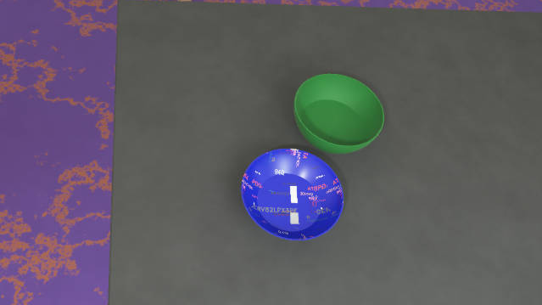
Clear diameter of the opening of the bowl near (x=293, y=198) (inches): 4.7
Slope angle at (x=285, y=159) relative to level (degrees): 49
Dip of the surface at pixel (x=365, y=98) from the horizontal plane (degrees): 73
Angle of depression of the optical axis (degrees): 55
